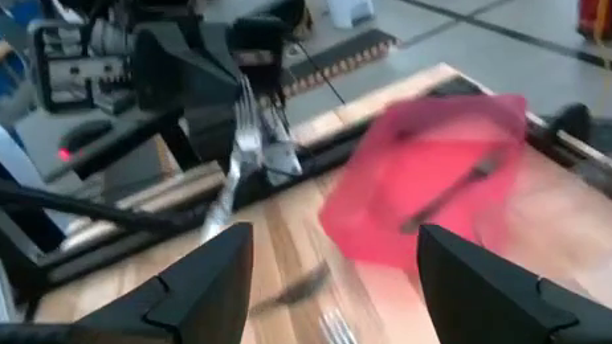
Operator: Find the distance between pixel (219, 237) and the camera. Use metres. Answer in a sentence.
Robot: Pixel (219, 237) lies at roughly 0.095 m from the camera.
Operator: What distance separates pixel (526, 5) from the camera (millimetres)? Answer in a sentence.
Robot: Measured from the camera, pixel (526, 5) is 2822 mm away.
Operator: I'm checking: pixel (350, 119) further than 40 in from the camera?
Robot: no
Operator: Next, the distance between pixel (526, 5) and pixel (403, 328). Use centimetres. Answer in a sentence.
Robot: The actual distance between pixel (526, 5) and pixel (403, 328) is close to 303.1 cm.
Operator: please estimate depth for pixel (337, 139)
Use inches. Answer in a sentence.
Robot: The distance between the lens and pixel (337, 139) is 27.1 in.
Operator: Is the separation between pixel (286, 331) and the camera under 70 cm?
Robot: yes
